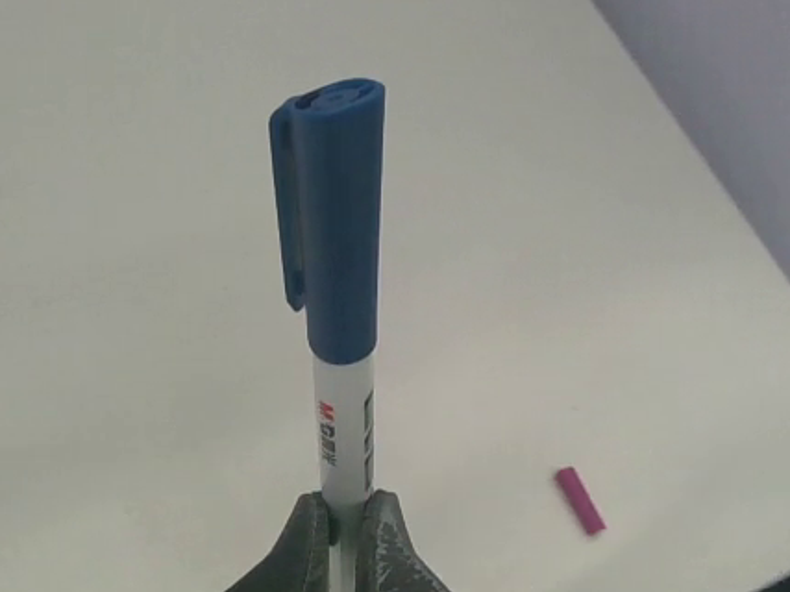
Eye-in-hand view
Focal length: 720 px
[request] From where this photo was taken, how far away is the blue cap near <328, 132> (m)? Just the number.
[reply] 0.103
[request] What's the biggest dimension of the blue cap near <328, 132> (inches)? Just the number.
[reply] 1.8
